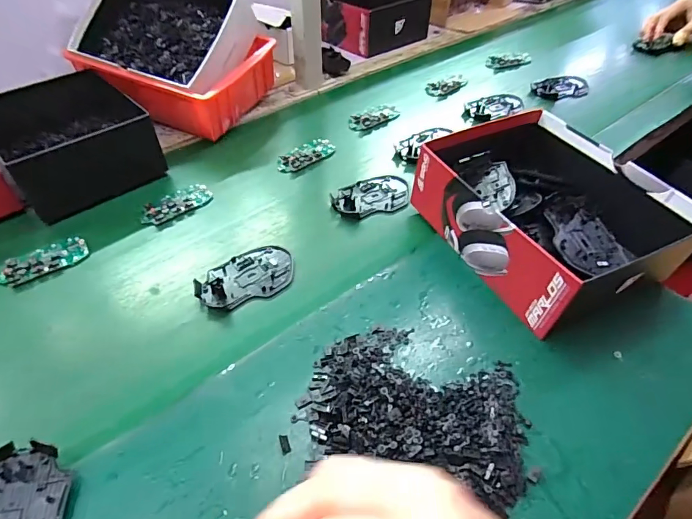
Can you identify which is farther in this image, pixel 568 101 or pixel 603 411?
pixel 568 101

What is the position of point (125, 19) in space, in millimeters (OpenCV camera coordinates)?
(-374, -406, 705)

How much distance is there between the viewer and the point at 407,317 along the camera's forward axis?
1.448 ft

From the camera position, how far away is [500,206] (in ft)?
1.54

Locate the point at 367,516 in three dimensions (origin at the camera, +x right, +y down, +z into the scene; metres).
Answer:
(0.008, 0.095, 0.150)

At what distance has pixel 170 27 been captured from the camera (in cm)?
66.8

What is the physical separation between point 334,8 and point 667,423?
3.035 ft

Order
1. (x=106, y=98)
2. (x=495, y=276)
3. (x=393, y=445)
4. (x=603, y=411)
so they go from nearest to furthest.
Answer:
1. (x=393, y=445)
2. (x=603, y=411)
3. (x=495, y=276)
4. (x=106, y=98)

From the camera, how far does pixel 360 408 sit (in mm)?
355

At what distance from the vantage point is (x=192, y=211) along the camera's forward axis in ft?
1.85

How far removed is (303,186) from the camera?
0.61 metres

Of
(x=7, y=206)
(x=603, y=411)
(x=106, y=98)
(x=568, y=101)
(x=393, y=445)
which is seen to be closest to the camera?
(x=393, y=445)

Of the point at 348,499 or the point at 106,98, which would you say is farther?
the point at 106,98

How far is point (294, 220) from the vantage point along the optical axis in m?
0.55

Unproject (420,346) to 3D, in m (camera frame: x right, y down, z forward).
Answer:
(0.074, 0.088, 0.418)

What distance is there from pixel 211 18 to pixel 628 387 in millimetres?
733

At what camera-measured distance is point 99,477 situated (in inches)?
12.48

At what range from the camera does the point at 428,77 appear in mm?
852

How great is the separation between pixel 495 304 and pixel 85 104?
72.2 cm

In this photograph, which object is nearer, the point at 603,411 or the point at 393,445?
the point at 393,445

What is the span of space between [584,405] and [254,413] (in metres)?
0.30

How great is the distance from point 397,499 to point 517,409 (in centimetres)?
25.9

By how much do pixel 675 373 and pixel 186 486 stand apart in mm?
455
